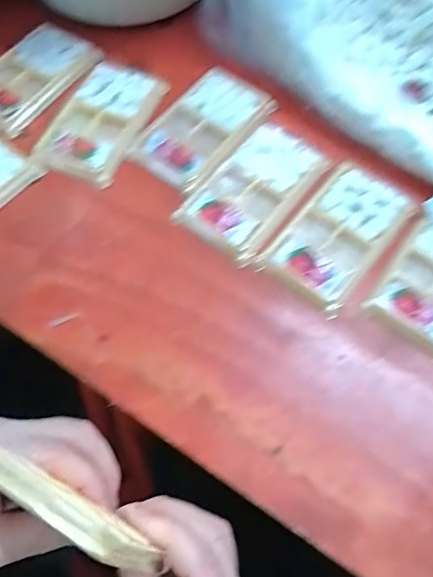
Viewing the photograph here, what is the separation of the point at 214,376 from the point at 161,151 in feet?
0.705

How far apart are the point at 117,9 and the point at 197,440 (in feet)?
1.404

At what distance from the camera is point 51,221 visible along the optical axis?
1.412ft

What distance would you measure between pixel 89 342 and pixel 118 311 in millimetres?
33

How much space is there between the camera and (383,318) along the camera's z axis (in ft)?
1.274

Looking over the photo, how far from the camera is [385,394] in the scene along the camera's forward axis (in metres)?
0.369

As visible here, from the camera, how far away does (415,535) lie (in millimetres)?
327

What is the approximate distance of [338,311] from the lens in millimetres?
392

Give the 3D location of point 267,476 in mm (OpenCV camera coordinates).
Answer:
(36, 132, 344)

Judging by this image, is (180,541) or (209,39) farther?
(209,39)

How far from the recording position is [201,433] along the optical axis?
1.163ft

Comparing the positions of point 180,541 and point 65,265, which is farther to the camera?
point 65,265

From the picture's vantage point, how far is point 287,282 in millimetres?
402

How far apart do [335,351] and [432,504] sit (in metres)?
0.123

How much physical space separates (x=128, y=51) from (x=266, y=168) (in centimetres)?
22.4

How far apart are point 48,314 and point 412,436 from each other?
0.293 meters

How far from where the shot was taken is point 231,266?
0.413 m

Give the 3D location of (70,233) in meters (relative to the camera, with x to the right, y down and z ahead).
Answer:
(-0.126, -0.047, 0.423)

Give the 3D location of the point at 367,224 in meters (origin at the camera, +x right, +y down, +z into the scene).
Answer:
(0.132, -0.056, 0.423)

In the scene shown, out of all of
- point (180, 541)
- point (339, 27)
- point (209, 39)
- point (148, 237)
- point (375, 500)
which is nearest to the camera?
point (180, 541)

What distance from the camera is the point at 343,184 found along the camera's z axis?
1.433 feet

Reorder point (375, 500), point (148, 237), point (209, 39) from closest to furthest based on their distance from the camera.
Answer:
point (375, 500), point (148, 237), point (209, 39)

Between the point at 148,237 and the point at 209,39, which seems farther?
the point at 209,39
